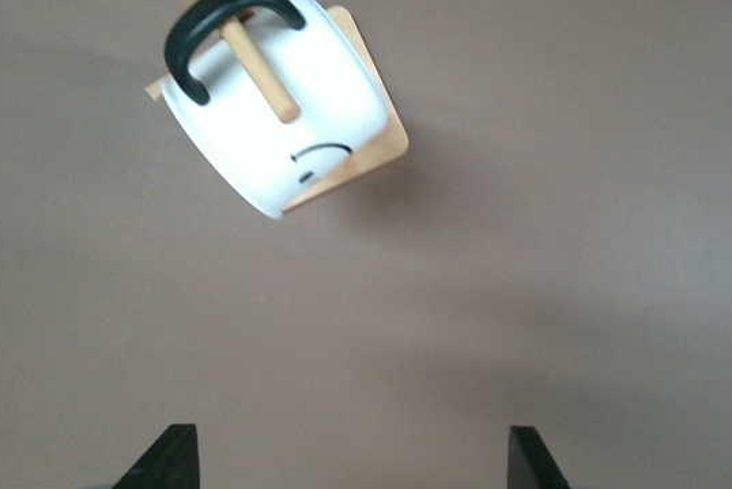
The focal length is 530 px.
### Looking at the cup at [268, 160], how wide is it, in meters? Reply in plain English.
The estimated width of the cup at [268, 160] is 0.088 meters.

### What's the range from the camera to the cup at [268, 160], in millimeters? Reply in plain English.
From the lens, the cup at [268, 160] is about 262 millimeters away.

